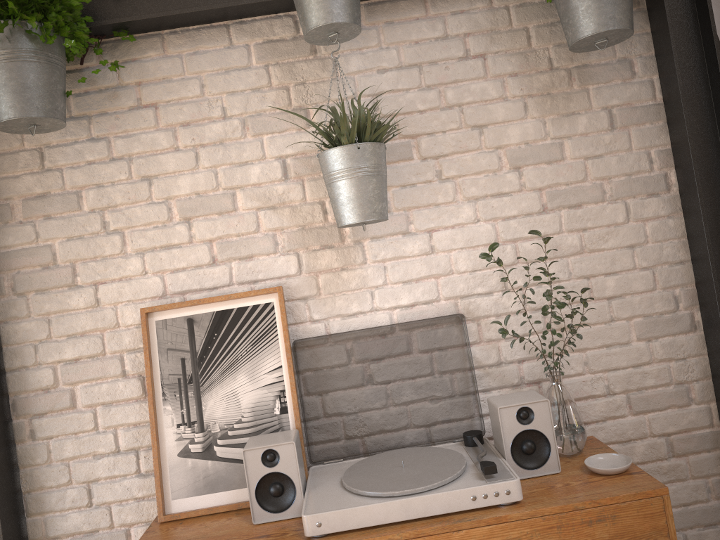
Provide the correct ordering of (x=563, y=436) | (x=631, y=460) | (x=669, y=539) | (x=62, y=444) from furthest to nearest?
(x=62, y=444) > (x=563, y=436) > (x=631, y=460) > (x=669, y=539)

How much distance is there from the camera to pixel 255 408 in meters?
1.74

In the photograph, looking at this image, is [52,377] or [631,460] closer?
[631,460]

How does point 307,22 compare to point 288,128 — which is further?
point 288,128

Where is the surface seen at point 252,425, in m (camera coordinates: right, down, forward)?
(-0.30, 0.51, 1.73)

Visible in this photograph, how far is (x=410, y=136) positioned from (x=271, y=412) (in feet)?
2.96

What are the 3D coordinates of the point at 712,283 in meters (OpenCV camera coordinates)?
(1.01, 0.11, 1.79)

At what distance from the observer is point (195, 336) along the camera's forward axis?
179 centimetres

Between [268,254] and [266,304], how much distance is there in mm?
151

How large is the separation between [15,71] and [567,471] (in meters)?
1.73

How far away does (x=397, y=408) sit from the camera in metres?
1.81

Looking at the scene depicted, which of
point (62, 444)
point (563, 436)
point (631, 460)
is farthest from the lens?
point (62, 444)

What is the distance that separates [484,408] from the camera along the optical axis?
185 centimetres

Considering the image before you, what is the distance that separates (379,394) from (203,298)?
0.58 metres

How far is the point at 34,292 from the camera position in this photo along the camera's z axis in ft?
6.01

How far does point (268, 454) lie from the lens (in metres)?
1.57

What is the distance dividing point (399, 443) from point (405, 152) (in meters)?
0.86

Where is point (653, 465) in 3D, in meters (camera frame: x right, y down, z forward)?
(0.87, 0.66, 1.86)

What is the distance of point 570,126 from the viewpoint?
1887mm

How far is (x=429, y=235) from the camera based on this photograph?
1865mm

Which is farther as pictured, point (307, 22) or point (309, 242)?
point (309, 242)

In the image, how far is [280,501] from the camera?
1574 mm

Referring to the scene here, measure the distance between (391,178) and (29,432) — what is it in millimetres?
1295
